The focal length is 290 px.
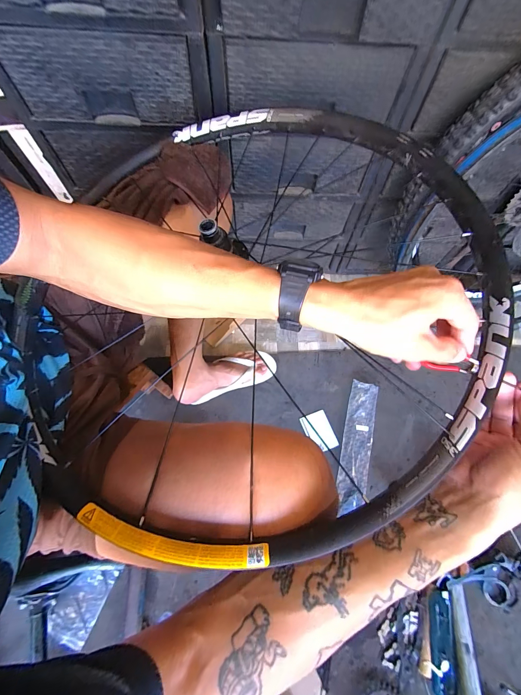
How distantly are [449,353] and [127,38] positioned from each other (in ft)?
2.12

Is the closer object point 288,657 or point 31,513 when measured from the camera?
point 288,657

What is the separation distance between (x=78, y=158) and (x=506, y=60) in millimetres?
821

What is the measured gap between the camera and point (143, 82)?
20.07 inches

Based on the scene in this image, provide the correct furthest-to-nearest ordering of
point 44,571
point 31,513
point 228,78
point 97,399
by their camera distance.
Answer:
1. point 44,571
2. point 228,78
3. point 97,399
4. point 31,513

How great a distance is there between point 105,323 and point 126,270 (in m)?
0.28

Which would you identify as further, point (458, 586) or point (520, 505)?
point (458, 586)

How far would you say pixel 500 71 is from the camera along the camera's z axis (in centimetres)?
48.6

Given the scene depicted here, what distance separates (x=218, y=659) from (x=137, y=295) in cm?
29.7

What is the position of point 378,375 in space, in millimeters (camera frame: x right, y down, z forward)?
(354, 83, 864)

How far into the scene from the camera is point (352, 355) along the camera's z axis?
90.3 cm

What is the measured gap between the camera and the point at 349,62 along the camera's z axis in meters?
0.48

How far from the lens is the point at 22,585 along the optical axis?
0.56m

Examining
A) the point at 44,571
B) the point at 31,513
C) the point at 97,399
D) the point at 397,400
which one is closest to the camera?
the point at 31,513

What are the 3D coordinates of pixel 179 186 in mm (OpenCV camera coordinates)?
(-123, -245, 443)

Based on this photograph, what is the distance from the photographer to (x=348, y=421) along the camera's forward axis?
787 mm

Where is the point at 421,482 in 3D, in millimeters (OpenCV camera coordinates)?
(134, 111, 239)

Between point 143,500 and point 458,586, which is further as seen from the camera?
point 458,586

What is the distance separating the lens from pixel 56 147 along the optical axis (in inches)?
24.18

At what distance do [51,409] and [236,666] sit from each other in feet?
1.10

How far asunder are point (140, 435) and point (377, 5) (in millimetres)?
655

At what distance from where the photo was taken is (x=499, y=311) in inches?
10.97

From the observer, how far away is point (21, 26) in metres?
0.45
